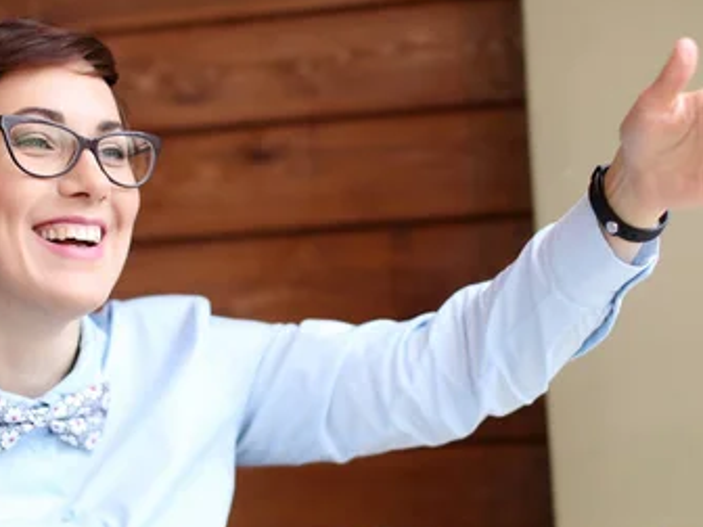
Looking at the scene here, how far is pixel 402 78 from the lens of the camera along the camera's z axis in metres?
2.49

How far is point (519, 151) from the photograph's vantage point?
2.44 meters

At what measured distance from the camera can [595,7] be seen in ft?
7.28

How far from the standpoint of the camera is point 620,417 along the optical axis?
2185 millimetres

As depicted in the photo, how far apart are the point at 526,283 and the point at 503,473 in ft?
3.19

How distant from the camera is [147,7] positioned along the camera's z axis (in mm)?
2592

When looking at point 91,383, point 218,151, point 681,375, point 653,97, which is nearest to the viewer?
point 653,97

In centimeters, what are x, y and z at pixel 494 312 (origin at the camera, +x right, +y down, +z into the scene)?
(16, 5, 158)

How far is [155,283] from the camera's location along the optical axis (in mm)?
2588

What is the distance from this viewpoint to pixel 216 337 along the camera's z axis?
5.94 ft

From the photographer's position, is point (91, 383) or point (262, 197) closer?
point (91, 383)

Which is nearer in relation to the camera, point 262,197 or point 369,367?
point 369,367

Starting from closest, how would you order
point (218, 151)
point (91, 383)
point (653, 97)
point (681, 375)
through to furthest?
point (653, 97) < point (91, 383) < point (681, 375) < point (218, 151)

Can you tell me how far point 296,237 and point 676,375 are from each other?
0.72 metres

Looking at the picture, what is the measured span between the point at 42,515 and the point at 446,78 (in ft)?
3.95

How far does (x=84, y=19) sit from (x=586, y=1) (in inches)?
36.7

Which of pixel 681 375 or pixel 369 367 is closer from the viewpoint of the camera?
pixel 369 367

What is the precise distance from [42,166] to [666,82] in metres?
0.67

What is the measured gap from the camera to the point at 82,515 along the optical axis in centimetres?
157

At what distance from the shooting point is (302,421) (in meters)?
1.77

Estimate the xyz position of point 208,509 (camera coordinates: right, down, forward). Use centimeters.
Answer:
(-17, 29, 169)

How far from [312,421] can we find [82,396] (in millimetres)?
293

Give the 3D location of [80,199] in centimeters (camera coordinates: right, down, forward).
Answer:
(-30, -7, 159)
